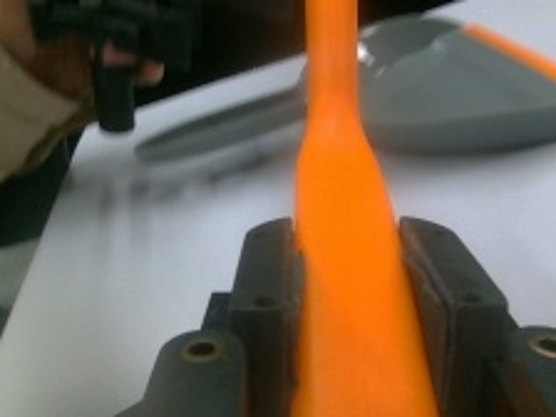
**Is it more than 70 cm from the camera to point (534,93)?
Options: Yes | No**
No

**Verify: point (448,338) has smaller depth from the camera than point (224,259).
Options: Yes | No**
Yes

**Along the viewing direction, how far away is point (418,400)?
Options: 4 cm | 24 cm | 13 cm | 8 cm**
8 cm

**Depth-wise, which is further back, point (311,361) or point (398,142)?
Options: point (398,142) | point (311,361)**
point (398,142)

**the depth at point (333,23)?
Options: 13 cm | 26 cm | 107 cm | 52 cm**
13 cm

